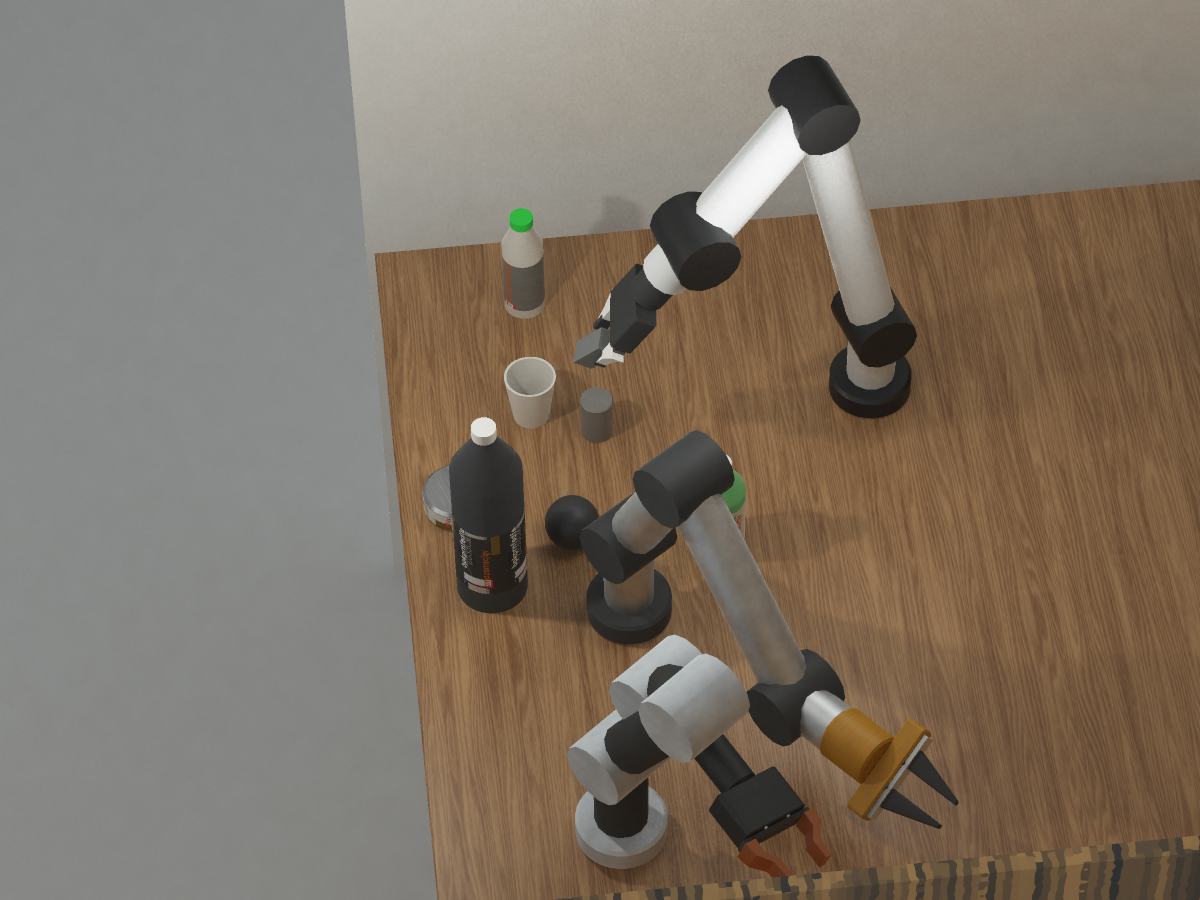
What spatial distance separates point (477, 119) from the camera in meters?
5.377

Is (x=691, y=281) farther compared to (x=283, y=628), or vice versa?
(x=283, y=628)

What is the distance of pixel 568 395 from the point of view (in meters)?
5.244

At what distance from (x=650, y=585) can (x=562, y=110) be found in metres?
0.751

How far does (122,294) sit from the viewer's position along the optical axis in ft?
21.270

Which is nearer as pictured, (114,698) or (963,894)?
(963,894)

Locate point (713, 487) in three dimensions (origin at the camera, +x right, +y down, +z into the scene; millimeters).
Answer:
(130, 43, 4684)

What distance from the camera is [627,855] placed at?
4.770 metres

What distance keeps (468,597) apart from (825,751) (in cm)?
54.5

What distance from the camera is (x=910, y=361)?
17.295 ft

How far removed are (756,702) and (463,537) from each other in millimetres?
429

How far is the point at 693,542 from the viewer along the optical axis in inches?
185.15

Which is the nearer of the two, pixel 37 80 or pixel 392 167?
pixel 392 167

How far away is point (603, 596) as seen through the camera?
500.0 centimetres

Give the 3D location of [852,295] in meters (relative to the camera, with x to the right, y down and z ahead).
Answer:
(0.312, -0.191, 5.047)

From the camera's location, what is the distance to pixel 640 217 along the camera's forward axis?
5.563m

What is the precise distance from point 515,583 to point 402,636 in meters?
1.080
